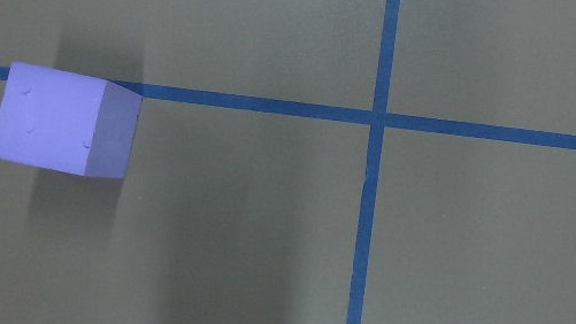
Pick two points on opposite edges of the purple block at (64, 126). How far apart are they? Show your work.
Real size ≈ 5.9 cm
Edges: (55, 169), (76, 73)
Apparent size = √((76 − 55)² + (169 − 73)²) = 98 px
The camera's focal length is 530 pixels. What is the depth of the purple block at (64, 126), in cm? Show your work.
Distance = focal length × real size ÷ apparent size = 530 × 5.9 ÷ 98 = 31.9 cm
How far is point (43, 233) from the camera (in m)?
0.374
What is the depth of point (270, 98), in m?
0.382
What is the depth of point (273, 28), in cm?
38.8
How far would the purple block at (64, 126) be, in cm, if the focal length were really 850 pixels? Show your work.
Distance = focal length × real size ÷ apparent size = 850 × 5.9 ÷ 98 = 51.2 cm
